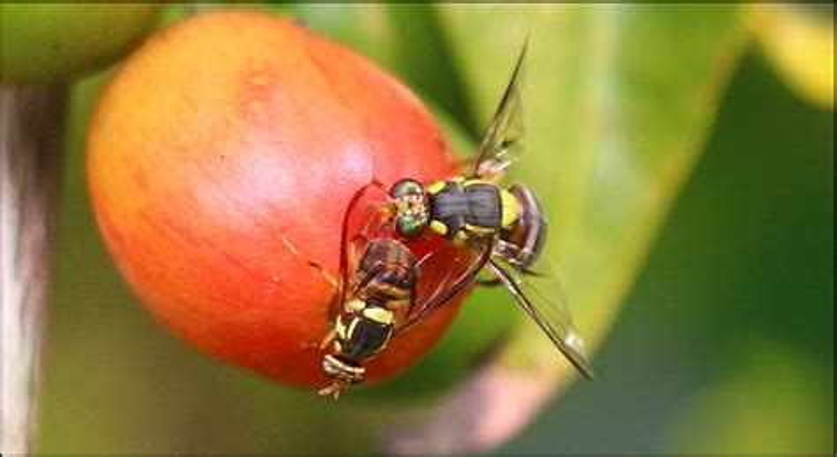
> Before I do anything, I need to know how wide the red fruit located at [251, 182] is.
I'd say 15mm.
